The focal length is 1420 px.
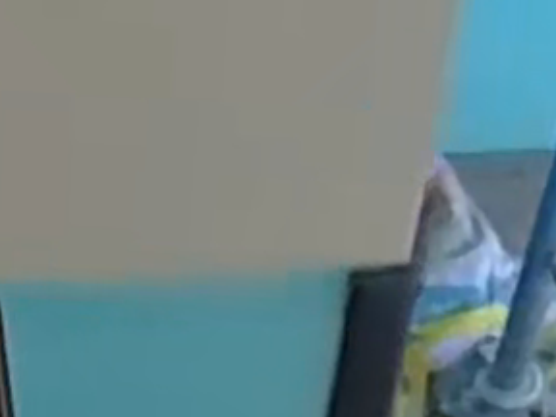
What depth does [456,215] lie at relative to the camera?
1.86m

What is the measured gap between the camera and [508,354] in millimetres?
1613

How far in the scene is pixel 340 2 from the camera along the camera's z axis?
1.885 ft

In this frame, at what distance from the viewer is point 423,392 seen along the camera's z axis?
1688mm

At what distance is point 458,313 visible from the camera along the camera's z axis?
1.73m

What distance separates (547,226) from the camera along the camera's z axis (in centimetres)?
148.0

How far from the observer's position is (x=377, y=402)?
60.1 cm
